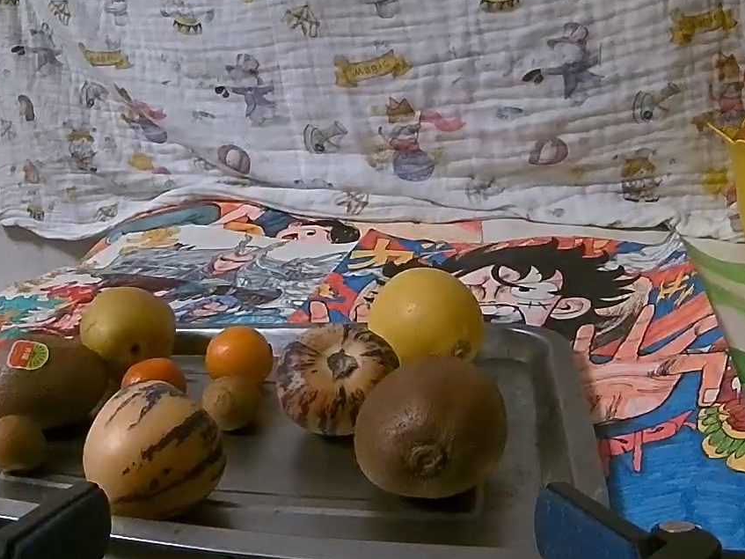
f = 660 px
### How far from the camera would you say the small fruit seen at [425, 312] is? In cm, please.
around 31.7 cm

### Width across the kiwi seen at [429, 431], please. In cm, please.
around 5.5 cm

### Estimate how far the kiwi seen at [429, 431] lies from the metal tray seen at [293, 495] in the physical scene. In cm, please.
around 7.0 cm

